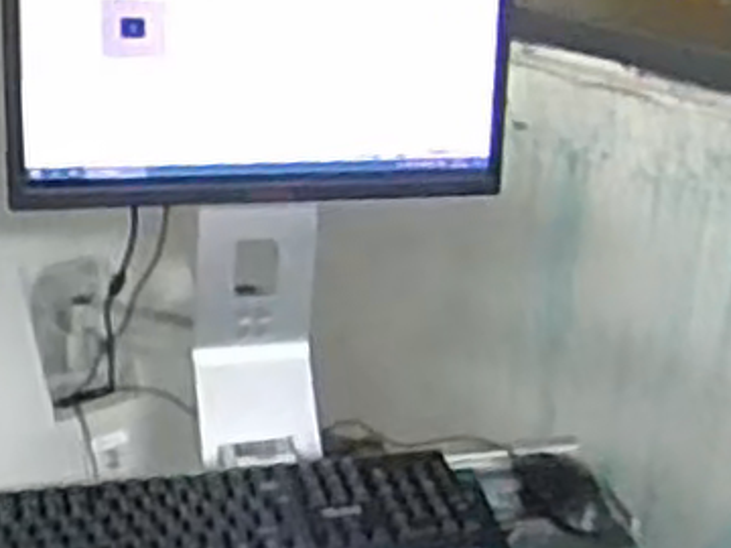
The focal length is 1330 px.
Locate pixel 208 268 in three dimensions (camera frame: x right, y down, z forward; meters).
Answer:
(-0.144, -0.005, 1.232)

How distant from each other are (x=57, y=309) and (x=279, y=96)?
1.161 ft

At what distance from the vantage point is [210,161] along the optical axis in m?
1.157

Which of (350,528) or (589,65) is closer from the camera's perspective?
(350,528)

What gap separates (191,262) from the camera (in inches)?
48.08

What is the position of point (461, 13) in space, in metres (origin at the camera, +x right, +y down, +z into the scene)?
(0.085, -0.230, 1.159)

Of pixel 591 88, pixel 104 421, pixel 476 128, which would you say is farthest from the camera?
pixel 591 88

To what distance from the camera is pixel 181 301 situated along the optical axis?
4.075 ft

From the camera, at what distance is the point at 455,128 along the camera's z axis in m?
1.204

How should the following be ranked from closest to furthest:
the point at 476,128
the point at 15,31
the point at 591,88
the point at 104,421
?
the point at 15,31 → the point at 476,128 → the point at 104,421 → the point at 591,88

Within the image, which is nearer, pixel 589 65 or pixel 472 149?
pixel 472 149

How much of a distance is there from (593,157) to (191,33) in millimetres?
887

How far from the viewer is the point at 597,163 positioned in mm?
1851

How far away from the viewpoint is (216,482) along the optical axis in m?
1.146

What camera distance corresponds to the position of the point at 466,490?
117.5 cm

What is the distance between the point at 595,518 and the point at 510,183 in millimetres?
884

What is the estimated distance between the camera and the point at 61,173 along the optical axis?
1.113 m

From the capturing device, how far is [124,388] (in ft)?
4.569

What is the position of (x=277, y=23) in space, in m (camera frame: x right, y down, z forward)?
(-0.075, -0.215, 1.132)

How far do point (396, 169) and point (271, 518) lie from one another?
0.330 metres

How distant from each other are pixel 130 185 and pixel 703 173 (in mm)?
886

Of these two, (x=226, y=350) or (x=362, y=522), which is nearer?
(x=362, y=522)

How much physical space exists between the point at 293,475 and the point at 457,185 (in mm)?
305
